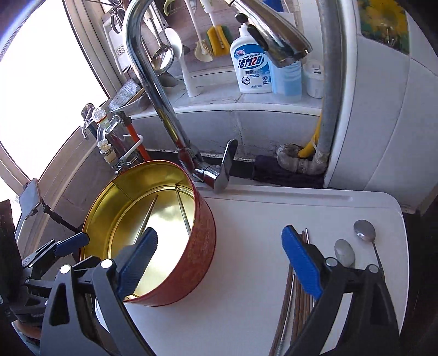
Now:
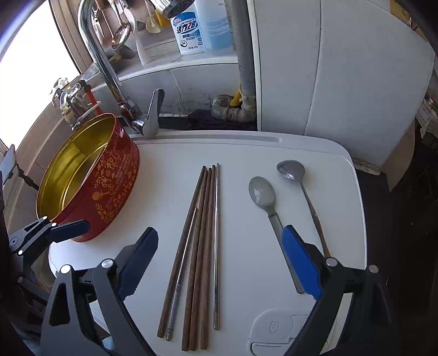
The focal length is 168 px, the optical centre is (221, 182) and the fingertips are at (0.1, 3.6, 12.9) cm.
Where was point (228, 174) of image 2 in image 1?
[315, 237]
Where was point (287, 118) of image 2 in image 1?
[355, 175]
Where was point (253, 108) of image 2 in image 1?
[325, 163]
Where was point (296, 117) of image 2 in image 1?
[362, 174]
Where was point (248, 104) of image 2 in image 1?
[322, 160]
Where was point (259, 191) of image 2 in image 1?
[342, 252]
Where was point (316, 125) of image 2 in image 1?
[377, 180]
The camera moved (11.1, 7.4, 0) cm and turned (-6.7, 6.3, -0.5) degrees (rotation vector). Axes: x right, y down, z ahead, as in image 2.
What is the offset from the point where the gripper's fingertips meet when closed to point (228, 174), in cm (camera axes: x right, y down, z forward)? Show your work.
Match in image 1: (315, 237)
Lens distortion: too large to triangulate
Depth ≈ 24.2 cm
Right of the camera = (x - centre x) × depth / focal length = (228 - 221) × 24.2 / 168 = 1.0 cm
Down from the camera = (y - centre y) × depth / focal length = (174 - 182) × 24.2 / 168 = -1.2 cm
From the fingertips = (right, down, depth) - fingertips = (1.0, -1.2, 24.2) - (0.1, 3.6, 12.9) = (0.9, -4.8, 11.3) cm
If I closed now, would that point be between the fingertips? no
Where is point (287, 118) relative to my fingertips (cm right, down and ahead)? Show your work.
Match in image 1: (355, 175)
Lens distortion: too large to triangulate
Depth ≈ 26.8 cm
Right of the camera ≈ 12.0 cm
Down from the camera ≈ -11.4 cm
From the fingertips = (right, down, depth) - fingertips = (12.0, -11.4, 26.8) - (0.1, 3.6, 12.9) = (11.9, -15.0, 13.9) cm
If I closed now, would that point be between the fingertips? no
